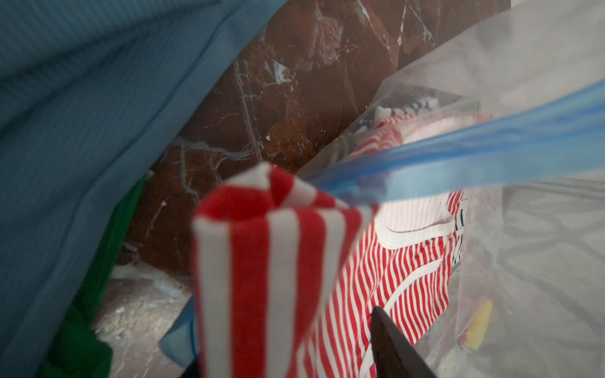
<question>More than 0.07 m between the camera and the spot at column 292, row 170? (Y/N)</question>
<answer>Y</answer>
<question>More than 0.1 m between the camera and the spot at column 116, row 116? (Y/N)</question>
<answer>N</answer>
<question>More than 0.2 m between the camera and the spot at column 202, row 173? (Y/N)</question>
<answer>N</answer>
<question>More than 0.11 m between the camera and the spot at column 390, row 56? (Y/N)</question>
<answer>Y</answer>
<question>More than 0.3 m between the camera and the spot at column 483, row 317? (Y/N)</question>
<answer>Y</answer>
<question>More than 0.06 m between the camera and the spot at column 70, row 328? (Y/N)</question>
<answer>Y</answer>
